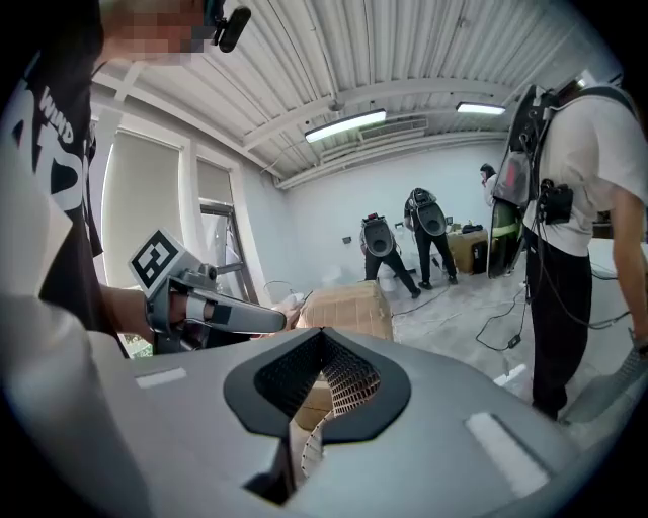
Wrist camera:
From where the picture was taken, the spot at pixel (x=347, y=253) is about 3.15 m away.
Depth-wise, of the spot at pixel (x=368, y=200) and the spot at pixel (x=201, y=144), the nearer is the spot at pixel (x=201, y=144).
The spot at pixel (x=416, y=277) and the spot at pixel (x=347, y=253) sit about 1.42 m from each other.
